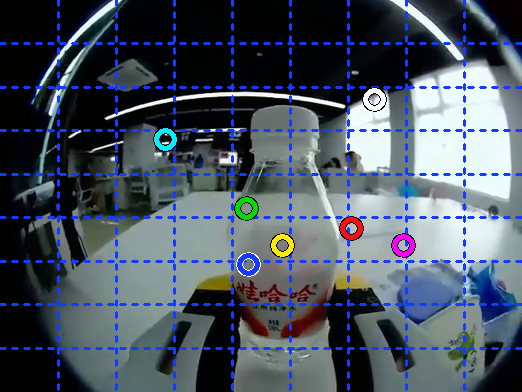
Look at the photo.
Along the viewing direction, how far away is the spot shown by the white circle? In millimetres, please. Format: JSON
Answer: {"value_mm": 2848}
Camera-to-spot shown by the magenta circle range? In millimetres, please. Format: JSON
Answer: {"value_mm": 312}
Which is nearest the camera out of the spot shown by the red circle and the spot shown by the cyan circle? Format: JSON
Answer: {"value": "spot shown by the red circle"}
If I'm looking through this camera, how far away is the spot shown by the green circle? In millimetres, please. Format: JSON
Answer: {"value_mm": 71}
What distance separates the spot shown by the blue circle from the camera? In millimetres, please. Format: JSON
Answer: {"value_mm": 68}
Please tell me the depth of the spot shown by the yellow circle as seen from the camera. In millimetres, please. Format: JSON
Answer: {"value_mm": 66}
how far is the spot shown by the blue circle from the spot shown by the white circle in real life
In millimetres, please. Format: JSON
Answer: {"value_mm": 4152}
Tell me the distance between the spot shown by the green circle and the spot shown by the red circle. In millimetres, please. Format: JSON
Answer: {"value_mm": 423}
